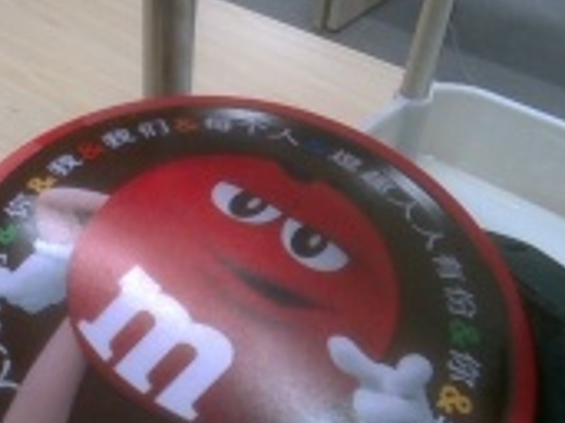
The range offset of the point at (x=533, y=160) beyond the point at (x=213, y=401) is 27.9 cm.
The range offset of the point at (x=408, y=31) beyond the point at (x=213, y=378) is 188.6 cm.
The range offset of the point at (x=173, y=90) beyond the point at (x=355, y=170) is 7.9 cm.
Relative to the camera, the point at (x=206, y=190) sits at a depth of 8.7 cm.
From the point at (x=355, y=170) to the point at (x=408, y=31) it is 194.2 cm.
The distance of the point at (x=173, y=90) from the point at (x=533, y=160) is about 22.2 cm.
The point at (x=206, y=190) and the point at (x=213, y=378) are 2.5 cm apart.
